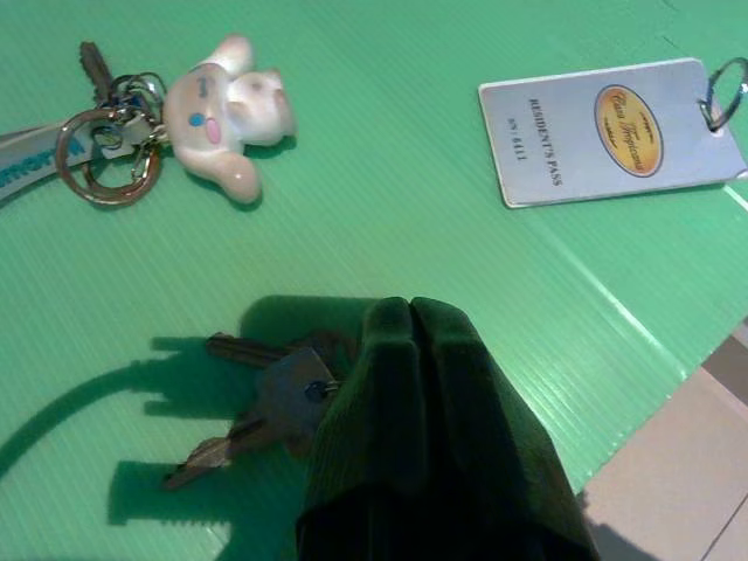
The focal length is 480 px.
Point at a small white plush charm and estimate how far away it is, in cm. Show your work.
Pixel: (222, 108)
Edge pixels: (185, 167), (280, 82)
Size in pixels = √((280 - 185)² + (167 - 82)²) = 127 px
Actual size ≈ 3.9 cm
Depth = focal length × actual size / size in pixels = 480 × 3.9 / 127 = 14.7 cm
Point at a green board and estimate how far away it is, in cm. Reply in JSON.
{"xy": [601, 300], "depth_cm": 15.4}
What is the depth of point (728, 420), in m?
0.719
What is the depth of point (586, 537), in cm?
6.2
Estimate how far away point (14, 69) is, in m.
0.178
